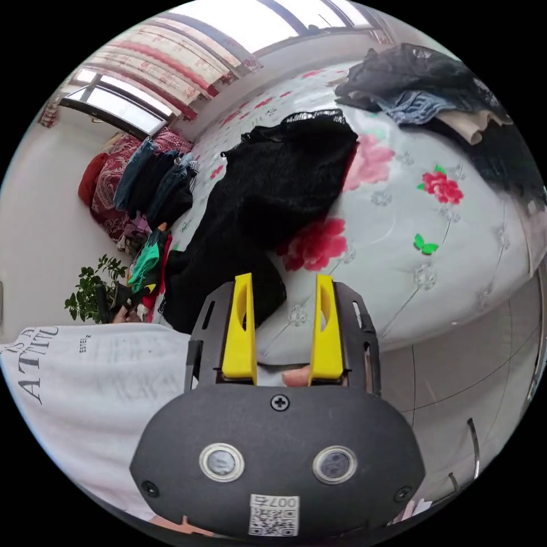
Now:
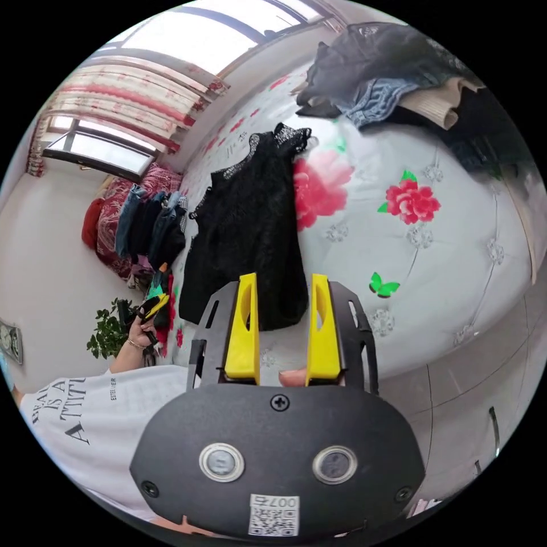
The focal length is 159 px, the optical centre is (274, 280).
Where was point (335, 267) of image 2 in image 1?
[380, 225]
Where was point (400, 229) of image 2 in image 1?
[434, 205]
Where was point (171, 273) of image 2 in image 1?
[170, 234]
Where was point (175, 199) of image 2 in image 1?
[188, 160]
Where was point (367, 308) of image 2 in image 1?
[411, 263]
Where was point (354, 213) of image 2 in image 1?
[395, 185]
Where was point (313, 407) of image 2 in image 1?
on the gripper
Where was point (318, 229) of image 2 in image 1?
[362, 192]
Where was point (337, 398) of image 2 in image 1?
on the gripper
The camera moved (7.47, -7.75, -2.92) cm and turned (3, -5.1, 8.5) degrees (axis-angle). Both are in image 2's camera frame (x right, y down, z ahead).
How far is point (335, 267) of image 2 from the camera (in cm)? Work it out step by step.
In image 1: (380, 225)
Lens distortion: too large to triangulate
Estimated depth ≈ 22.2 cm
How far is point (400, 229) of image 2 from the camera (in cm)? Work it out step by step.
In image 1: (434, 205)
Lens distortion: too large to triangulate
Estimated depth ≈ 16.9 cm
